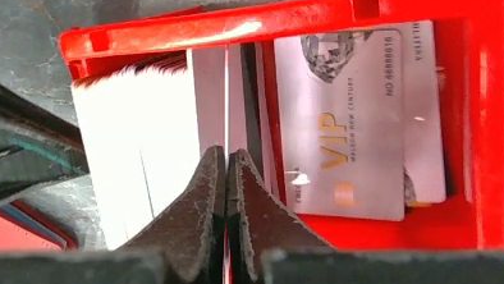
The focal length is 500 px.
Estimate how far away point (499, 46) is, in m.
0.132
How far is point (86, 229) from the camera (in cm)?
30.4
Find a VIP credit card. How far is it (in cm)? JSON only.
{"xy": [339, 78], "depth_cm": 22.5}
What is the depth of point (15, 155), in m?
0.218
